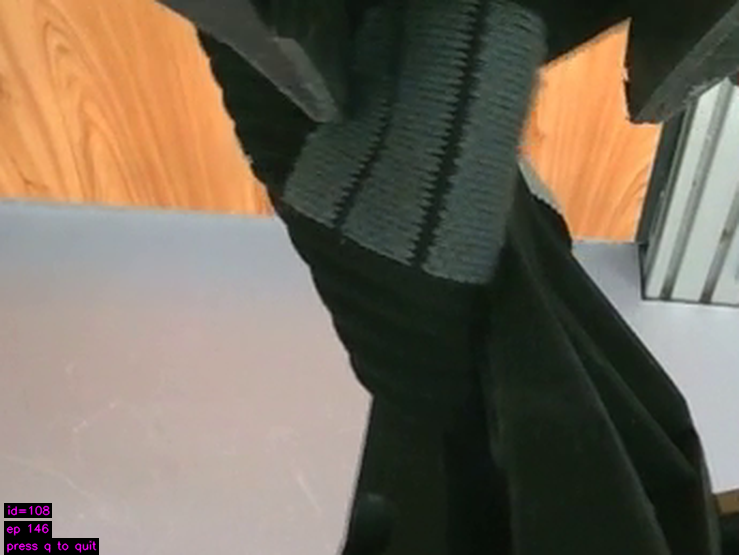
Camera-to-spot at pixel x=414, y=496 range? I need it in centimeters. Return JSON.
{"answer_cm": 12.7}

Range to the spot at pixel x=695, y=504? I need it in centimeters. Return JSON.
{"answer_cm": 14.1}

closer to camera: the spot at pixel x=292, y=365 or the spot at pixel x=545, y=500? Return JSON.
{"answer": "spot at pixel x=545, y=500"}

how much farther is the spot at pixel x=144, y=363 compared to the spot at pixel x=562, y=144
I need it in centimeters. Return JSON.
{"answer_cm": 8.7}

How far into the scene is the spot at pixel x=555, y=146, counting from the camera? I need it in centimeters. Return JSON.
{"answer_cm": 57.6}

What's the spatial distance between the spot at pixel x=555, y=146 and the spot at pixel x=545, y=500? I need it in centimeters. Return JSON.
{"answer_cm": 48.3}

